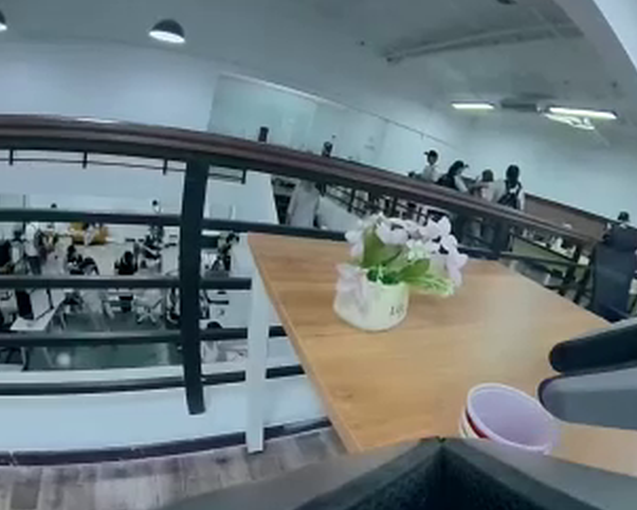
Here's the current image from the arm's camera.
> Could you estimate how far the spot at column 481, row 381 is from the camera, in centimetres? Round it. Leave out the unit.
39
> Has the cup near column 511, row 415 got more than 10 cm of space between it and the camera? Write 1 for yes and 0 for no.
1
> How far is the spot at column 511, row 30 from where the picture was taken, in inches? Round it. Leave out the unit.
128
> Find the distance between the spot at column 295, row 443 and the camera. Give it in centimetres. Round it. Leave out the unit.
113
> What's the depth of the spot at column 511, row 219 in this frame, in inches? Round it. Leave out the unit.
51
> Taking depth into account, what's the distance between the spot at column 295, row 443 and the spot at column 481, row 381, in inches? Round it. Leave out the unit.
38
